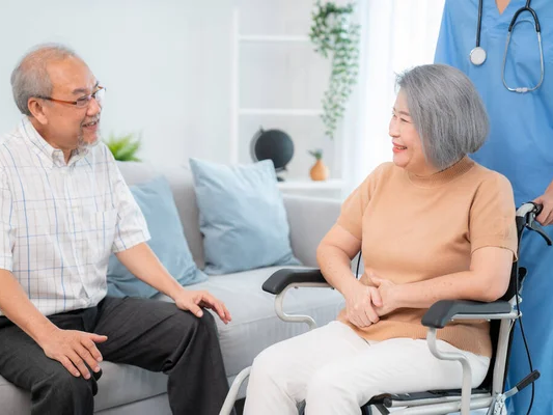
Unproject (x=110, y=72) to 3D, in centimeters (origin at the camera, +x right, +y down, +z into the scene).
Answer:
(-87, -71, 380)

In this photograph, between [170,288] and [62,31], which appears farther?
[62,31]

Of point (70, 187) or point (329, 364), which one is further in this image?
point (70, 187)

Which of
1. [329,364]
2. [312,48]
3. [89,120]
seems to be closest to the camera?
[329,364]

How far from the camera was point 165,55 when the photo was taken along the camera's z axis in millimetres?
3947

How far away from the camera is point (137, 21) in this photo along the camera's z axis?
3.85m

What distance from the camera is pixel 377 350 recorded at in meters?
1.52

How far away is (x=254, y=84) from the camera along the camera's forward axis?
423 cm

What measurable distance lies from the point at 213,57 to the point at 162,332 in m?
2.55

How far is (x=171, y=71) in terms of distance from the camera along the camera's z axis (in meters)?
3.98

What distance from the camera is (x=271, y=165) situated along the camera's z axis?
303cm

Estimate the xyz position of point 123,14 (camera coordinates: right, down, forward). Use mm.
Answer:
(-799, -1014, 3810)

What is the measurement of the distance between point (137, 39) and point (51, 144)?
216cm

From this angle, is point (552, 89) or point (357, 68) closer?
point (552, 89)

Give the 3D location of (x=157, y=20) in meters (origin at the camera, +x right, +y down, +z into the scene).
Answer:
(-0.64, -1.01, 3.90)

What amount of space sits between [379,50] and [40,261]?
8.13ft

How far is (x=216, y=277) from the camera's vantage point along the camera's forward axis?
8.68 ft

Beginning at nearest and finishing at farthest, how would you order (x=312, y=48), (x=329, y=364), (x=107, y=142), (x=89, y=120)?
(x=329, y=364)
(x=89, y=120)
(x=107, y=142)
(x=312, y=48)

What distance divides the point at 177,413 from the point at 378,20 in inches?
103

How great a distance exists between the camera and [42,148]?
5.96 feet

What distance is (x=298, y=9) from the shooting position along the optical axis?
424cm

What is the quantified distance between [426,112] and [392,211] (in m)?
0.25

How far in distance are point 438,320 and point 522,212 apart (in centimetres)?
39
